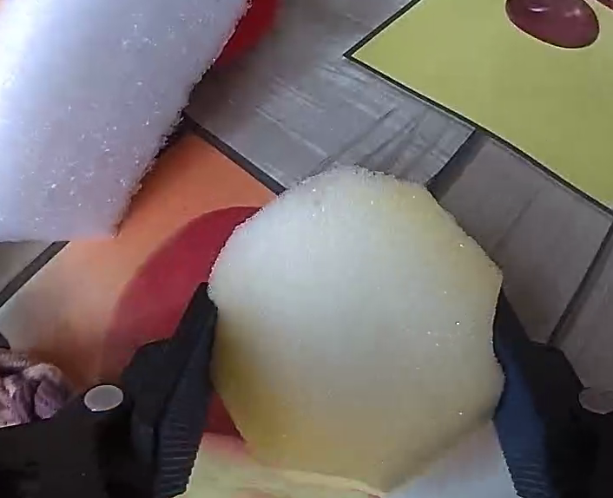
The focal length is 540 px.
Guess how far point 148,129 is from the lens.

About 12.6 centimetres from the camera.

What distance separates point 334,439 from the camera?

The depth is 10.1 centimetres.

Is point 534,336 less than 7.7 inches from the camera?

yes

